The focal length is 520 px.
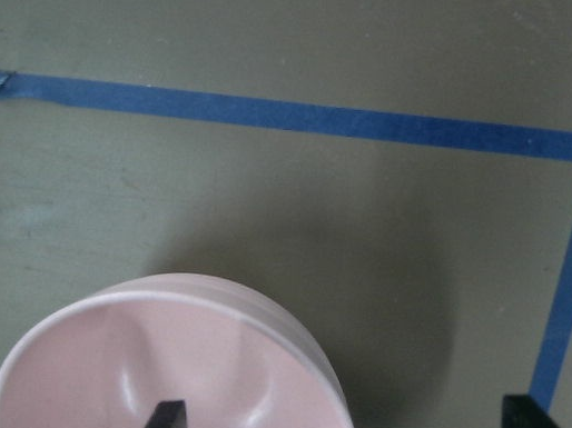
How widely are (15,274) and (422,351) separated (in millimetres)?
169

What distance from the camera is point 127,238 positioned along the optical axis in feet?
0.672

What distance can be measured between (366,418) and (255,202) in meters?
0.104

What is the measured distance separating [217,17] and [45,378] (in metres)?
0.138

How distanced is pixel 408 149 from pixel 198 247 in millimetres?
88

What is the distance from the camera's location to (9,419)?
17.1cm

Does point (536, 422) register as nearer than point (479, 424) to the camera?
Yes

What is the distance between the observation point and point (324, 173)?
0.616 feet

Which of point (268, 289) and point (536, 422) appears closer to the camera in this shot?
point (536, 422)

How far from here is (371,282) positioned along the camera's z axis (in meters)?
0.197

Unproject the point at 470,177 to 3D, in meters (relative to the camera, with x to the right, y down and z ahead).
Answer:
(0.065, -0.013, 0.182)

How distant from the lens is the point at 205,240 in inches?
7.91

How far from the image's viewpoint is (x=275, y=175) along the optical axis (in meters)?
0.190

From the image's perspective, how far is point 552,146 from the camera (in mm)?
175

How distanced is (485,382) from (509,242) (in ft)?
0.197

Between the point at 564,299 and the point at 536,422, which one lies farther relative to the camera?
the point at 564,299

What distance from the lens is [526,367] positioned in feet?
0.656

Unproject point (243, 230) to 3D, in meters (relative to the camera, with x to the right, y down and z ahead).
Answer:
(-0.016, 0.006, 0.198)

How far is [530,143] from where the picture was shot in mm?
176

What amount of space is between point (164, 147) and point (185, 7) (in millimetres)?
49

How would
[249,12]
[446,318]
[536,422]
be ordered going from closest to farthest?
[536,422] < [249,12] < [446,318]

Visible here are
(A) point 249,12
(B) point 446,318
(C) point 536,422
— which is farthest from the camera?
(B) point 446,318

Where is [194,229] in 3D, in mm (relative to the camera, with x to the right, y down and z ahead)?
(-35, 6, 200)
